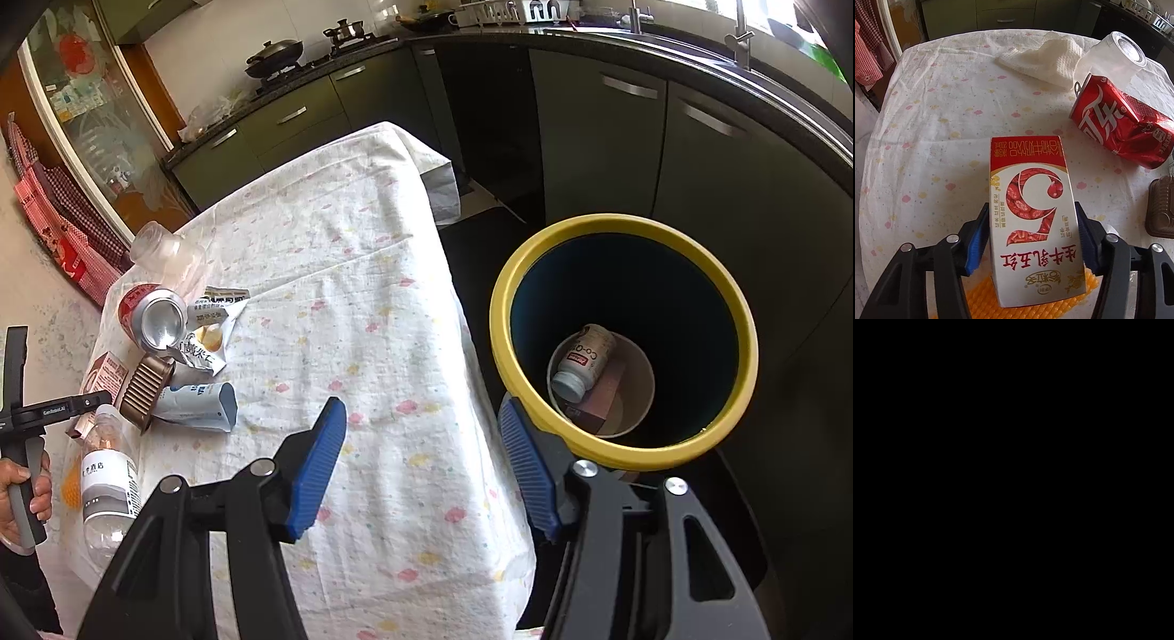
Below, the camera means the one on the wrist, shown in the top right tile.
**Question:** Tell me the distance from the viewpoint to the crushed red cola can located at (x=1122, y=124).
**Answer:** 11.7 centimeters

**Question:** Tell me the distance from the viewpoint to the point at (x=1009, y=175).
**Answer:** 10.2 centimeters

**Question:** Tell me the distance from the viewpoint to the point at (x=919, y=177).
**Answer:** 14.1 centimeters

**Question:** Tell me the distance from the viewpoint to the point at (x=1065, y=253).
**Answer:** 7.7 centimeters

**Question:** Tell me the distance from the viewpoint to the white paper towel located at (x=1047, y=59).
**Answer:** 18.6 centimeters

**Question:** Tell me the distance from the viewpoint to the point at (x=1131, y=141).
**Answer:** 12.0 centimeters

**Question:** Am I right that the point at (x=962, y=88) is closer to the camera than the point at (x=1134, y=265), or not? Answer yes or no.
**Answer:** No

